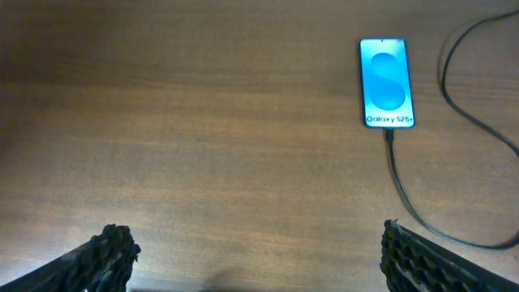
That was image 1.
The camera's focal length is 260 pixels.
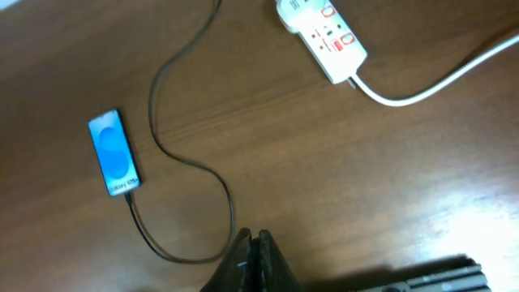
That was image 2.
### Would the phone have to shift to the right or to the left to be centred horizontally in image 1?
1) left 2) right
1) left

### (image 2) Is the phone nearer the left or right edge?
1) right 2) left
2) left

